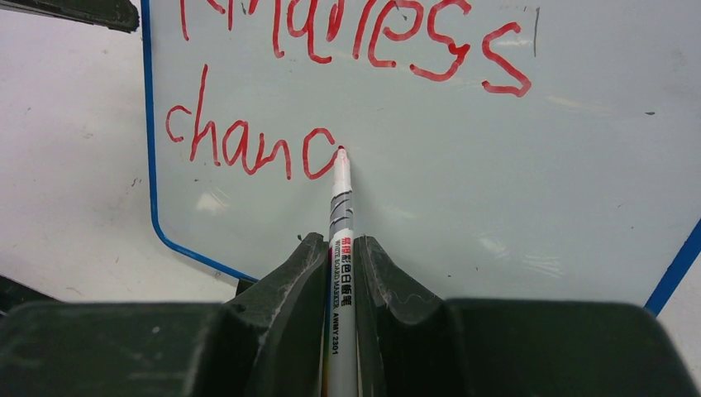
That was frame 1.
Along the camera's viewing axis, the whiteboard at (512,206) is 168 mm out.
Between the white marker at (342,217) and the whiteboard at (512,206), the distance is 82 mm.
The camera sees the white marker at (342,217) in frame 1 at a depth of 147 mm.
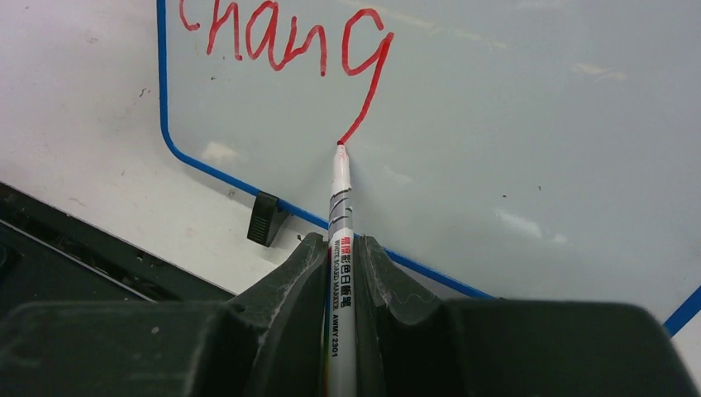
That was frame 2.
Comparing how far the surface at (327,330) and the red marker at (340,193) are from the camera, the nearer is the surface at (327,330).
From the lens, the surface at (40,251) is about 245 mm away.
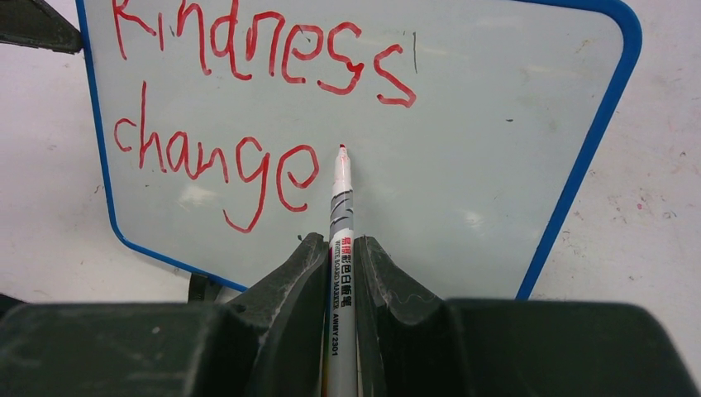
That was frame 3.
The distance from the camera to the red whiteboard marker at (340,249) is 133 mm.
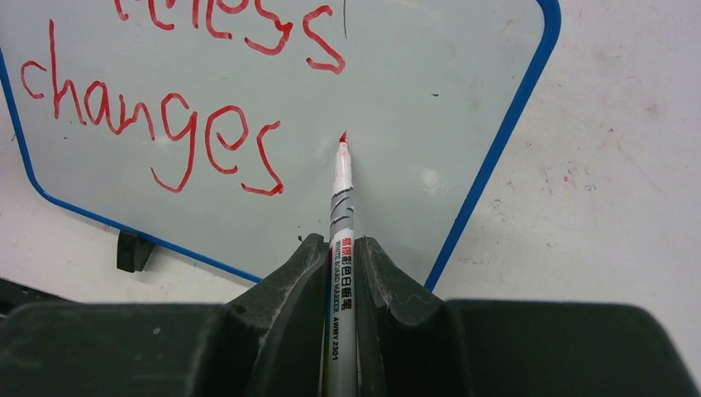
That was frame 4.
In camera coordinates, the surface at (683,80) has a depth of 364 mm.
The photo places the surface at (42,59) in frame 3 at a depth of 427 mm.
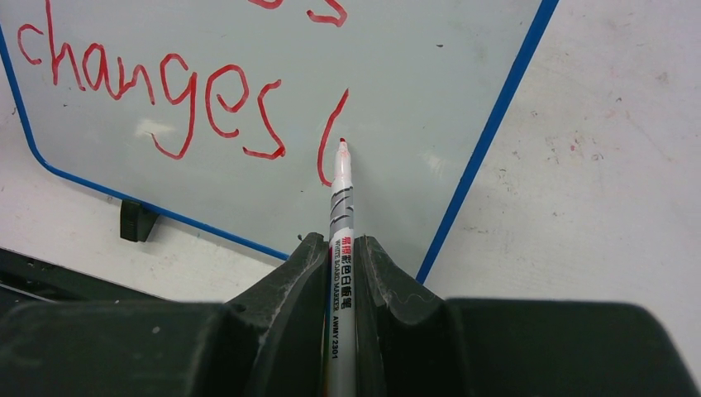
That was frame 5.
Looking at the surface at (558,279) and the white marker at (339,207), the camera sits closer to the white marker at (339,207).
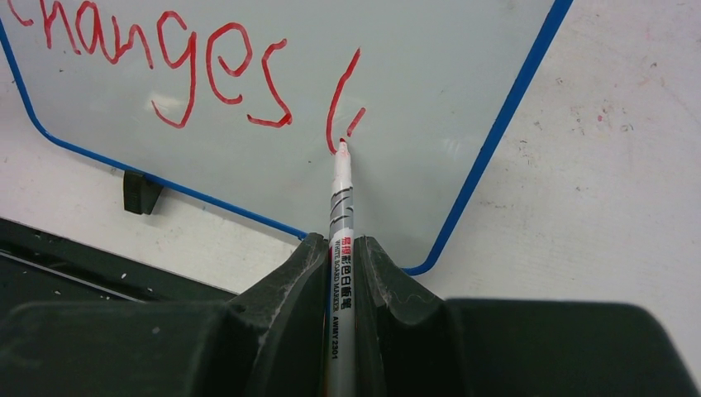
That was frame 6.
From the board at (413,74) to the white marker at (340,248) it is 89 mm.
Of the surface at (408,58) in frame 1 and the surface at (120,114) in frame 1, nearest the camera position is the surface at (408,58) in frame 1.
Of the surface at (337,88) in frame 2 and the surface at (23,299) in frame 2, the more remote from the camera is the surface at (23,299) in frame 2.
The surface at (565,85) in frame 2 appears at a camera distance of 139 mm.
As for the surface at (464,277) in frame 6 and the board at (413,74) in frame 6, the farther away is the surface at (464,277) in frame 6.
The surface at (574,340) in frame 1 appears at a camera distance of 30 mm.
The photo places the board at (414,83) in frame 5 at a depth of 173 mm.
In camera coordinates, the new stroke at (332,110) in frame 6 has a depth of 186 mm.
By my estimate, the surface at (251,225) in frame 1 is 231 mm from the camera.
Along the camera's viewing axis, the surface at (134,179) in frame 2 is 262 mm out.
